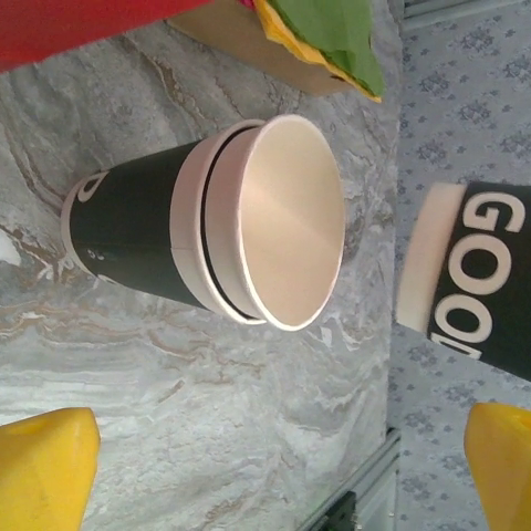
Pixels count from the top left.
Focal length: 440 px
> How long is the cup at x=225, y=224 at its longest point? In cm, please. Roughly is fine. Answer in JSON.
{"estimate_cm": 14}
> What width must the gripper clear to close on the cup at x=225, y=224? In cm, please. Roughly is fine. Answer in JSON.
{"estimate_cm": 7}
